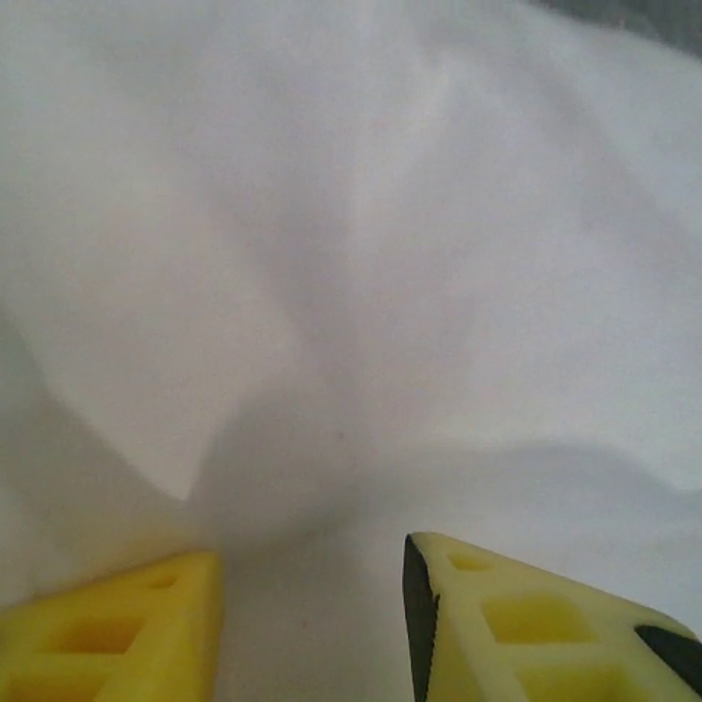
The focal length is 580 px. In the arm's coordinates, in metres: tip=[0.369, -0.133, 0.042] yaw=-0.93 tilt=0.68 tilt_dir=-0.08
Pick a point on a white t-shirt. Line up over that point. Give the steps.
White t-shirt: pixel (356, 263)
Spot straight below the gripper: (293, 553)
Offset right in the image ≈ 0.026 m
Offset up in the image ≈ 0.057 m
Image right, in the arm's axes = (cos(yaw), sin(yaw)) = (cos(-0.93), sin(-0.93)) = (0.598, -0.802)
Image up, in the arm's axes = (-sin(yaw), cos(yaw)) = (0.802, 0.598)
Move = offset right * image right + offset up * image up = 0.026 * (0.598, -0.802) + 0.057 * (0.802, 0.598) = (0.061, 0.013) m
Goal = tip + move = (0.369, -0.133) + (0.061, 0.013) = (0.430, -0.120) m
Length of the move = sqrt(0.061^2 + 0.013^2) = 0.062 m
Lined up before moving (within 0.02 m)? 0.062 >= 0.02, so no
